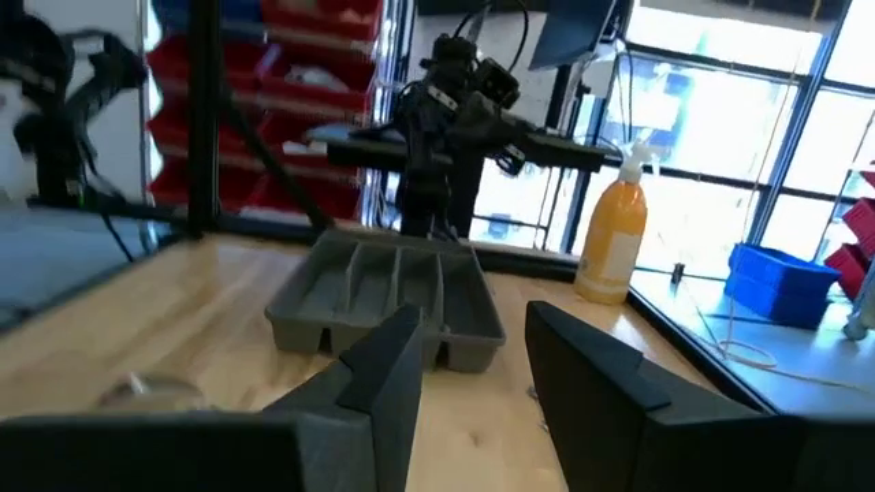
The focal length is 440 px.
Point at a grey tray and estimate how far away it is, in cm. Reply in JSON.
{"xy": [365, 274], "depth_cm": 65.4}
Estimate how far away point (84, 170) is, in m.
0.749
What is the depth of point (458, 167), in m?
1.108
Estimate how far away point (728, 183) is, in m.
3.465
